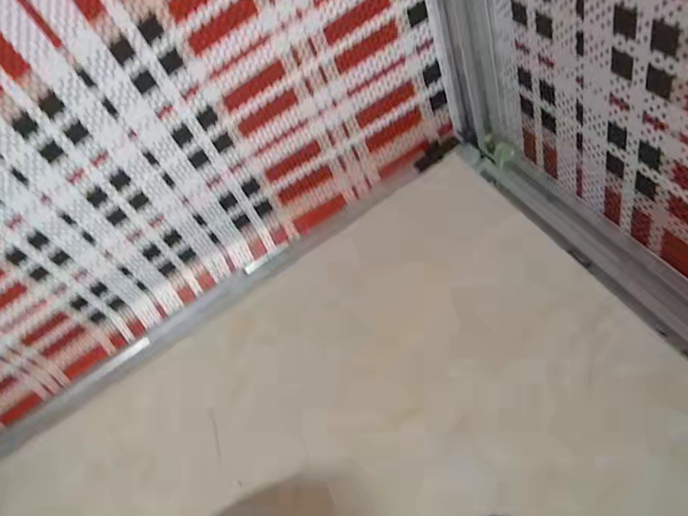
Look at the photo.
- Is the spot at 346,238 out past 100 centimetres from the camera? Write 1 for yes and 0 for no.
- 0
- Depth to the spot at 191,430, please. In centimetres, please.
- 53 centimetres
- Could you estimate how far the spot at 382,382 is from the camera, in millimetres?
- 498 millimetres
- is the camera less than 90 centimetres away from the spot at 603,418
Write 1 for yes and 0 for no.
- 1
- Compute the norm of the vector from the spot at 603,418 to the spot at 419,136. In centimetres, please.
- 32 centimetres
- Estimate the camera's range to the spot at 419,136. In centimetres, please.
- 62 centimetres
